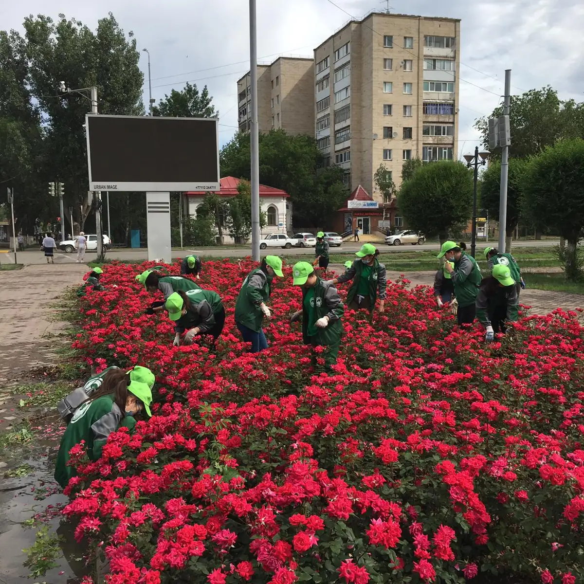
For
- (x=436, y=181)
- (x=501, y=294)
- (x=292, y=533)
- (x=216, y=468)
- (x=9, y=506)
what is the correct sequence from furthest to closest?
(x=436, y=181), (x=501, y=294), (x=9, y=506), (x=216, y=468), (x=292, y=533)

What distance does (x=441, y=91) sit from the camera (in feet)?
198

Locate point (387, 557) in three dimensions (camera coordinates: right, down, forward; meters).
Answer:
(0.43, 1.20, 2.42)

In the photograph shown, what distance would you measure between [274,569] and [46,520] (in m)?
2.23

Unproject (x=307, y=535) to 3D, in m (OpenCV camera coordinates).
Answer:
(0.06, 0.96, 2.12)

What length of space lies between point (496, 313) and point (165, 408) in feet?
14.4

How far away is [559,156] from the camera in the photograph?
54.6ft

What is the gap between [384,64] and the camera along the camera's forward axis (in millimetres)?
58438

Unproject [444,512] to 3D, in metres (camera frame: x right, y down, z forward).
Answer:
(0.72, 1.04, 2.53)

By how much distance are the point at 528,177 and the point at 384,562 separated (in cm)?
1744

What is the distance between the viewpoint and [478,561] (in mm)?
2645

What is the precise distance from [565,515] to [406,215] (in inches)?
1004

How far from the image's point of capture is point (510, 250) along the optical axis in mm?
30750

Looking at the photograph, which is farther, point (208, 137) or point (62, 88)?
point (62, 88)

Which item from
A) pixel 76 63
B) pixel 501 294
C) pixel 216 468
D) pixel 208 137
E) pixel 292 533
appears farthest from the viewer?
pixel 76 63

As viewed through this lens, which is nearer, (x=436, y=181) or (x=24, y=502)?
(x=24, y=502)

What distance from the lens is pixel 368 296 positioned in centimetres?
749

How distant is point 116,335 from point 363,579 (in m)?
5.11

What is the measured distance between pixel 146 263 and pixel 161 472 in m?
12.0

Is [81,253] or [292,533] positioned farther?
[81,253]

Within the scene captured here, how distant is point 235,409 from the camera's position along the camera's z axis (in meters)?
3.57

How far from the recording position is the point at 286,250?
37.6m

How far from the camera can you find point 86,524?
2602mm
